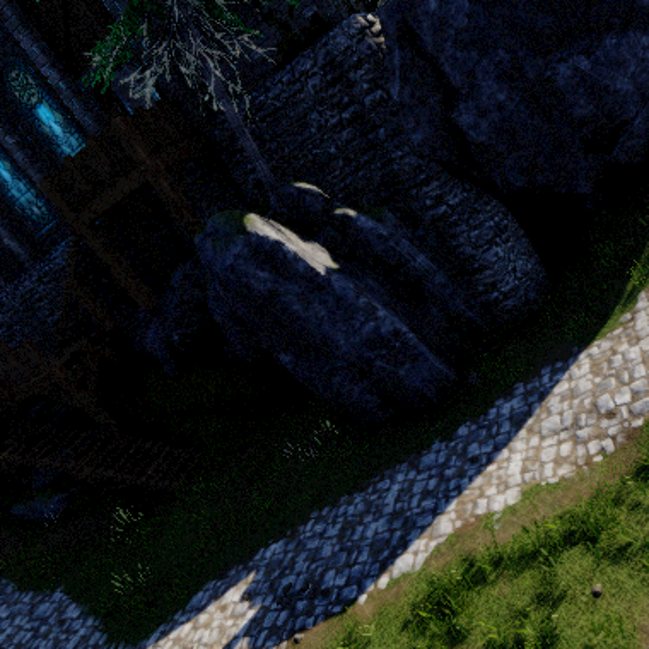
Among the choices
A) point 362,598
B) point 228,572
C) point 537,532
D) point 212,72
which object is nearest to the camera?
point 537,532

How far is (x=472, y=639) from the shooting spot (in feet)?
23.5

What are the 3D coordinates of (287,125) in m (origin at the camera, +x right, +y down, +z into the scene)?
(-0.85, -5.16, 15.85)

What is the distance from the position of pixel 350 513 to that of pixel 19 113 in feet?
52.6

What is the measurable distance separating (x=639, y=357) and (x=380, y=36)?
9687mm

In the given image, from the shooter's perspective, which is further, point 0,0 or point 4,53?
point 4,53

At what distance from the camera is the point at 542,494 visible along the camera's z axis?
8.77 m

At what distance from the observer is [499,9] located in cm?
1126

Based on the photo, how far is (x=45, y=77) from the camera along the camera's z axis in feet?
59.4

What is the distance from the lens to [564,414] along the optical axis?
10023mm

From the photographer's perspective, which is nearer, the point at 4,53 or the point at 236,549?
the point at 236,549

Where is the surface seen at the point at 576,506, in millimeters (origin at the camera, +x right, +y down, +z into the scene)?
(4095, 2949, 8122)

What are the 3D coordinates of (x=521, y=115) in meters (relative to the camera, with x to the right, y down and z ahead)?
(4.32, -4.41, 12.16)

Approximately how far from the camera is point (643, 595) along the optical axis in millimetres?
6276

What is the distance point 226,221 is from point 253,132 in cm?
448

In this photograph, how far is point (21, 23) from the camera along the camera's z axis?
56.2 ft

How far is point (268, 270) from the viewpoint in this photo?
41.1ft

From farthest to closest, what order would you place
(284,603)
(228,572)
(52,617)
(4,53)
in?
(4,53)
(52,617)
(228,572)
(284,603)

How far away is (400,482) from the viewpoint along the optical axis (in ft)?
37.4

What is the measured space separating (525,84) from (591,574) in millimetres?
9778

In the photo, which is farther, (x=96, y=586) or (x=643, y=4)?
(x=96, y=586)

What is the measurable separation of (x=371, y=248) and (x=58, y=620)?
12487 millimetres

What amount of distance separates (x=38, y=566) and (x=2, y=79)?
1452 cm
